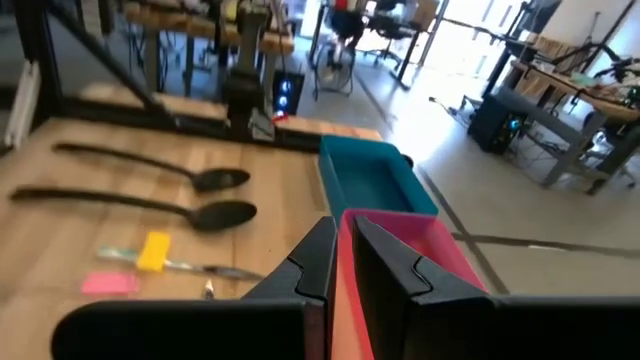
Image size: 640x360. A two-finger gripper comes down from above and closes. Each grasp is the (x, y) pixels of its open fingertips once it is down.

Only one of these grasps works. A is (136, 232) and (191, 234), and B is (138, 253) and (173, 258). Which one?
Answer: B

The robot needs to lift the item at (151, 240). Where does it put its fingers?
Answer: [[135, 252], [175, 257]]

